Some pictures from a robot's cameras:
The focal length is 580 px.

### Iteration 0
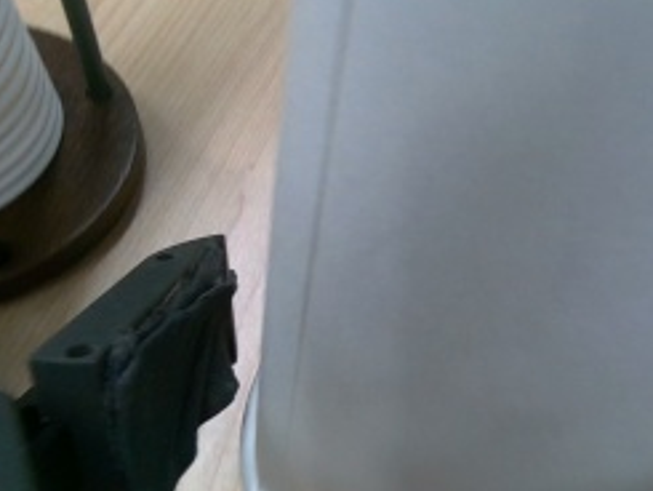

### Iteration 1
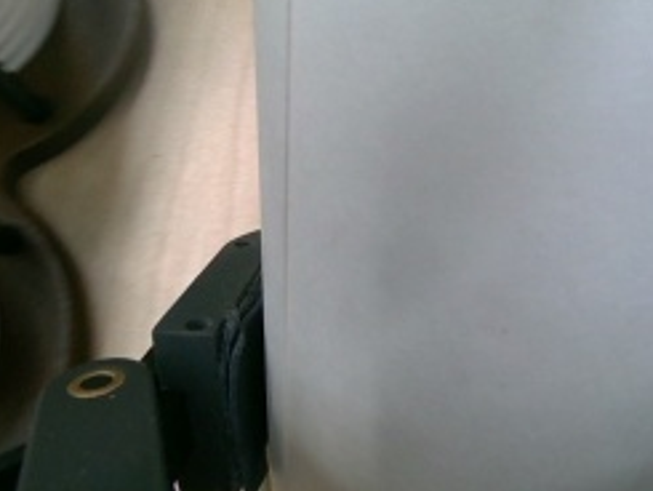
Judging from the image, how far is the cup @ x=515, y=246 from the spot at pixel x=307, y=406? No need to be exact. 3 centimetres
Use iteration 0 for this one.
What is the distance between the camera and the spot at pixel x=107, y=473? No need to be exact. 7 centimetres
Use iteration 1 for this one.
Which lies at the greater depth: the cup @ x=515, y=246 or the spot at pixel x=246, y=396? the spot at pixel x=246, y=396
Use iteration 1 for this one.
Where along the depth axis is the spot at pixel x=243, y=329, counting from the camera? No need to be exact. 8 centimetres
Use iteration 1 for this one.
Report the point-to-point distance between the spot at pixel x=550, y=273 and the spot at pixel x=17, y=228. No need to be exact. 16 centimetres
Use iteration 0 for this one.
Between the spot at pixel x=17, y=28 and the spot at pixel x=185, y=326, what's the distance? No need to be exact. 13 centimetres
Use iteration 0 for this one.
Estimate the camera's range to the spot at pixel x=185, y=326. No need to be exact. 8 centimetres
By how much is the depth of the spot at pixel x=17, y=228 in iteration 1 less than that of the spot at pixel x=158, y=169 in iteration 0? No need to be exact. 3 centimetres
